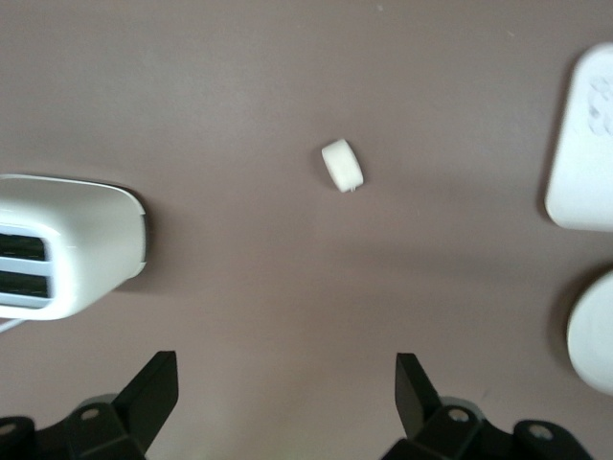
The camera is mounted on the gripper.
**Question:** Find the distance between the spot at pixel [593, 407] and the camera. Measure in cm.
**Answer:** about 57.7 cm

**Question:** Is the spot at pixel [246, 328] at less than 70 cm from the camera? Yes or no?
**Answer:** yes

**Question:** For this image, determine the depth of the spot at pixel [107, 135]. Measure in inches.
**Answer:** about 19.6 in

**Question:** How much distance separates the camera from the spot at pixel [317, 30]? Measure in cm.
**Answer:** about 45.7 cm

